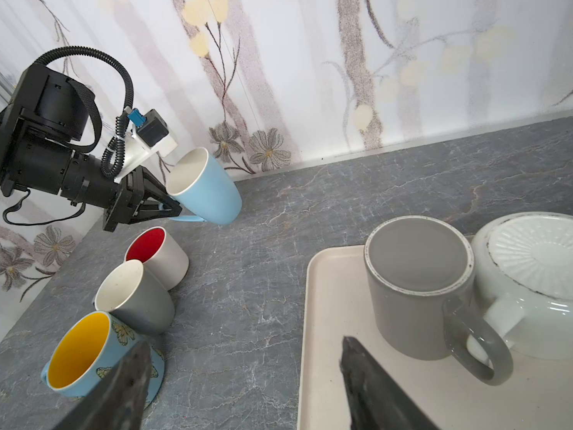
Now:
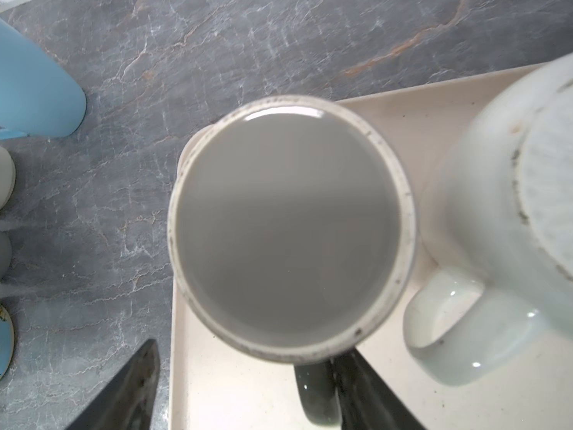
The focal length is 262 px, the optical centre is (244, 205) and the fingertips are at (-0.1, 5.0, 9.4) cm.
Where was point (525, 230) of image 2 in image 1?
[497, 268]
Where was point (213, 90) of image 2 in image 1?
[327, 233]
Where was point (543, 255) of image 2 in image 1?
[507, 276]
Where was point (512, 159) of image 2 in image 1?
[486, 245]
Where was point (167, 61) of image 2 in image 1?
[298, 218]
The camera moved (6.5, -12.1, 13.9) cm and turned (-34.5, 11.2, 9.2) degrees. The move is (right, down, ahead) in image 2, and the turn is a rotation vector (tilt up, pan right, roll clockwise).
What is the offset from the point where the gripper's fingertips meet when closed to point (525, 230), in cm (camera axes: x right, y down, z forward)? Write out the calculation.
In image 1: (497, 268)
Lens distortion: small
Corrected for the turn = (497, 268) rotated by (34.5, -11.2, -9.2) degrees = (422, 71)
Parallax in y = 71 - 230 = -159 px
Pixels from centre = 71 - 205 = -134 px
Depth = (focal length * move down - pixels from centre * move ahead) / parallax = (262 * (-12.1) - (-134) * 13.9) / (-159) = (-3170.2 - (-1862.6)) / (-159) = -1307.6 / (-159) = 8.2 cm
Right of the camera = (x - centre x) * depth / focal length = (525 - 244) * 8.2 / 262 = 8.8 cm
Down from the camera = (y - centre y) * depth / focal length = (230 - 205) * 8.2 / 262 = 0.8 cm
Offset = (right, down, depth) - fingertips = (8.8, 0.8, 8.2) - (-0.1, 5.0, 9.4) = (8.9, -4.2, -1.2) cm
Between the fingers? no
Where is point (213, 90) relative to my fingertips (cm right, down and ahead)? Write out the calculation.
In image 1: (327, 233)
Lens distortion: small
Corrected for the turn = (327, 233) rotated by (34.5, -11.2, -9.2) degrees = (269, 54)
Parallax in x = 269 - 213 = 56 px
Pixels from centre = 269 - 244 = 25 px
Depth = (focal length * move right - pixels from centre * move ahead) / parallax = (262 * 6.5 - 25 * 13.9) / 56 = (1703 - 347.5) / 56 = 1355.5 / 56 = 24.2 cm
Right of the camera: about -2.8 cm
Down from the camera: about -9.9 cm
Offset = (right, down, depth) - fingertips = (-2.8, -9.9, 24.2) - (-0.1, 5.0, 9.4) = (-2.7, -14.9, 14.8) cm
Between the fingers? no
